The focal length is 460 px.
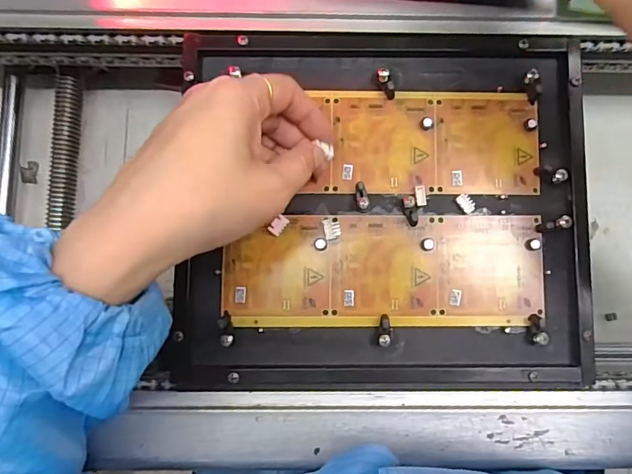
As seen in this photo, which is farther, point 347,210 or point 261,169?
point 347,210

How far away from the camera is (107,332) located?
203 millimetres

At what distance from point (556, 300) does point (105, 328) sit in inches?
10.37

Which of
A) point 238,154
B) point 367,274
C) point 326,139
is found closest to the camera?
point 238,154

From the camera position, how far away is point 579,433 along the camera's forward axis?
279 mm

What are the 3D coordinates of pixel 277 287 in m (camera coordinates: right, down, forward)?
(-0.024, 0.034, 0.313)

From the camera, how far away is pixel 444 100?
0.310 meters

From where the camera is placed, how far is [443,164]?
12.08 inches

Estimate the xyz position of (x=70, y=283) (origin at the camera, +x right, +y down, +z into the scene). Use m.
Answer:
(-0.096, 0.018, 0.196)

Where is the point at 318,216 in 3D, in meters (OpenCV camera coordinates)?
(0.003, -0.014, 0.313)

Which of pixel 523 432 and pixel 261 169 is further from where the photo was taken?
pixel 523 432

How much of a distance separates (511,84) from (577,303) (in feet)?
0.509

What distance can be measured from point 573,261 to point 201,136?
24.2cm

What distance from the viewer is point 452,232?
303 mm

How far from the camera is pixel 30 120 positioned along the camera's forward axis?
1.459 ft

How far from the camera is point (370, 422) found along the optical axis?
0.293 metres

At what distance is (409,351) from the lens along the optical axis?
0.302 metres

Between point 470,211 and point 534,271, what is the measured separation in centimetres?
5.9

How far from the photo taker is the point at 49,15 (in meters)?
0.332

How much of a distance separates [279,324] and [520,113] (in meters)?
0.218

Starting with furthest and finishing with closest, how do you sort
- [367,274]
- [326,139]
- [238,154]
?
[367,274], [326,139], [238,154]

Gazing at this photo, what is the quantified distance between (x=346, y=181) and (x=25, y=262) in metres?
0.187
